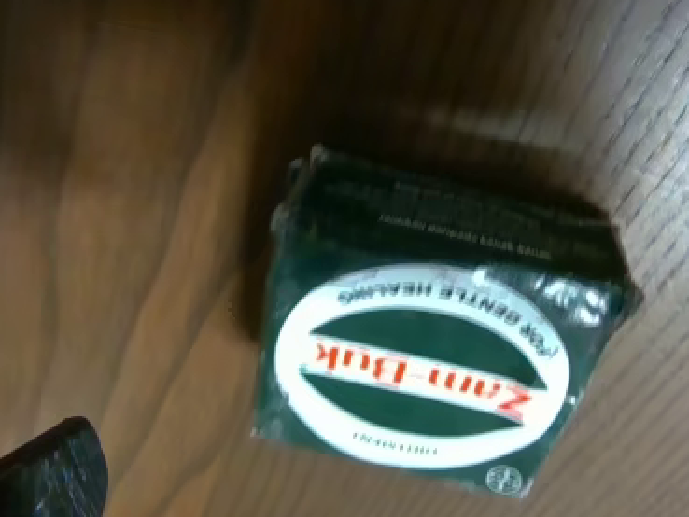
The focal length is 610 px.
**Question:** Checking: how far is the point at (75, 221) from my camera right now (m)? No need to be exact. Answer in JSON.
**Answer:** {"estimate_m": 0.14}

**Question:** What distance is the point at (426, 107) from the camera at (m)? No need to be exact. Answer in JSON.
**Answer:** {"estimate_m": 0.11}

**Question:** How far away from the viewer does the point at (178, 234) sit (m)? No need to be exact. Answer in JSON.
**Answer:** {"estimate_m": 0.14}

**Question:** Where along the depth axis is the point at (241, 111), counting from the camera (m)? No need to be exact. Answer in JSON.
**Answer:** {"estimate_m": 0.12}

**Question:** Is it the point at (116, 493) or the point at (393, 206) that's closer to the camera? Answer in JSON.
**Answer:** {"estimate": "point at (393, 206)"}

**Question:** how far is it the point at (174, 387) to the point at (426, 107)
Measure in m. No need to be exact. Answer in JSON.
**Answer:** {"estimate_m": 0.10}

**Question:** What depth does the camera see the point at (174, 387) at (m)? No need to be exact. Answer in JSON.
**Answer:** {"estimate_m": 0.17}

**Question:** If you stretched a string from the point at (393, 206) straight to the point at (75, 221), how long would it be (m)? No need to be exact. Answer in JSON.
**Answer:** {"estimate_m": 0.08}

